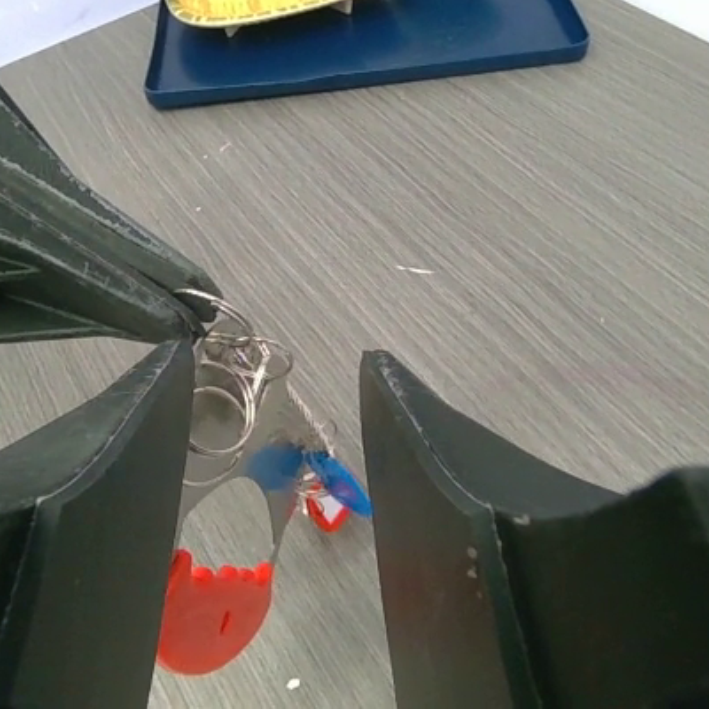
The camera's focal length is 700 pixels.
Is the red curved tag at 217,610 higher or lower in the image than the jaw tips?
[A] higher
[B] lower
[B] lower
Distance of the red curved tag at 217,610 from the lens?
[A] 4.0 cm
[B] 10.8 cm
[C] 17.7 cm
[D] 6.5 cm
[C] 17.7 cm
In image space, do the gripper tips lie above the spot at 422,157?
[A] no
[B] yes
[A] no
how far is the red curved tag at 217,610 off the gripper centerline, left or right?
Left by 1.4 cm.
